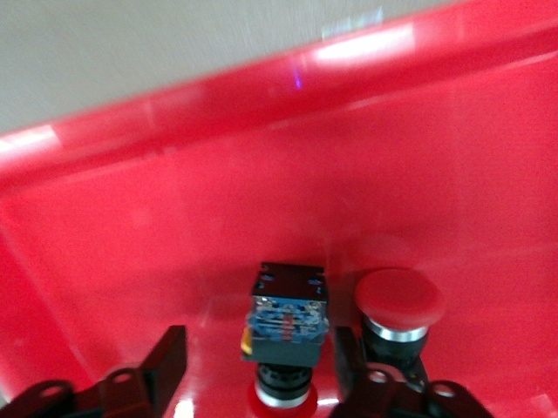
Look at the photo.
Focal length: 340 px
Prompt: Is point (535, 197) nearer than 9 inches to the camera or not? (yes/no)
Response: Yes

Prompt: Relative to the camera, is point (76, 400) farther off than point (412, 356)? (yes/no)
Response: No

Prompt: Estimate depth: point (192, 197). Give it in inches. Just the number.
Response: 6.4

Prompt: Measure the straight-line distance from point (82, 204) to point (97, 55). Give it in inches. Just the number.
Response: 2.8

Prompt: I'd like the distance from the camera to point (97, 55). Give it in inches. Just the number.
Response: 5.6

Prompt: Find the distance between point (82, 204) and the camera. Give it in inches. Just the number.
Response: 6.6

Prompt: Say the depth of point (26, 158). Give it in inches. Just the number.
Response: 6.0

